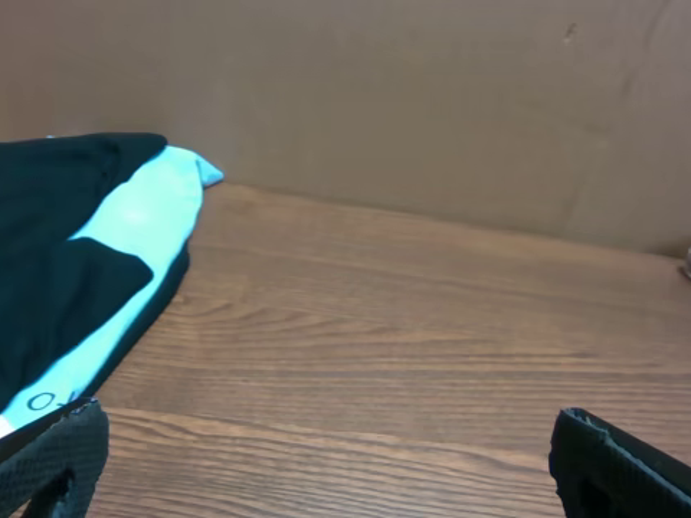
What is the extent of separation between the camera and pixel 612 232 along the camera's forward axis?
0.680 meters

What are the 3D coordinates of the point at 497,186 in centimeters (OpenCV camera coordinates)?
(20.2, -9.7, 63.1)

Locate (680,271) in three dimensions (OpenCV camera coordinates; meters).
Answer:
(0.452, 0.016, 0.640)

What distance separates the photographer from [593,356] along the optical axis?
0.428 metres

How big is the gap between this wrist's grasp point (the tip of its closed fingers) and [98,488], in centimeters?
20.5

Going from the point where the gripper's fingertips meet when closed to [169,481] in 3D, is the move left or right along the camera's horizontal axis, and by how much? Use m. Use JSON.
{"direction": "left", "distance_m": 0.091}

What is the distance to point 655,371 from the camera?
42.5cm

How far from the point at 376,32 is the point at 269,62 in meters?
0.125

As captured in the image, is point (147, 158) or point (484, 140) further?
point (484, 140)

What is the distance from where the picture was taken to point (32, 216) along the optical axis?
399 millimetres

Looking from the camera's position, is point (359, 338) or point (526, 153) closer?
point (359, 338)

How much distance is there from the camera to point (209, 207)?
1.741 ft

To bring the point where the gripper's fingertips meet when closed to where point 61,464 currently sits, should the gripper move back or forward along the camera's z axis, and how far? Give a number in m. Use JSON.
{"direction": "back", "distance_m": 0.017}

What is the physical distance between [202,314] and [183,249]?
8.1 cm

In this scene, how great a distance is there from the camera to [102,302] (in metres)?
0.329

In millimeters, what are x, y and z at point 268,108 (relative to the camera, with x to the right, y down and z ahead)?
(-93, -181, 559)

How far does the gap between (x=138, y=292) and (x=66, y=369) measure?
0.084 metres

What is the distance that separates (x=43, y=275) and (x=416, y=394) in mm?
276

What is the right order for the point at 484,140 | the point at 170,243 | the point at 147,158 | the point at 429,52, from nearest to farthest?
1. the point at 170,243
2. the point at 147,158
3. the point at 429,52
4. the point at 484,140

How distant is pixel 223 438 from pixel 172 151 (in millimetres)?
375

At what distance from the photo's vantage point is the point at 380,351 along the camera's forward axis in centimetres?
37.5

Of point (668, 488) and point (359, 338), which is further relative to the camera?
point (359, 338)

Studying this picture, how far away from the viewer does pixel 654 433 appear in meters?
0.355

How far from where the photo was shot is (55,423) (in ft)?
0.255

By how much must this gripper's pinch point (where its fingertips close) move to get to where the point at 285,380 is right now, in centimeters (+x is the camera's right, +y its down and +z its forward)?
(-3.8, 5.1, 23.1)

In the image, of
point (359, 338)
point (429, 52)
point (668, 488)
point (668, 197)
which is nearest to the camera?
point (668, 488)

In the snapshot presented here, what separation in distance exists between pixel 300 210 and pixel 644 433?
401 mm
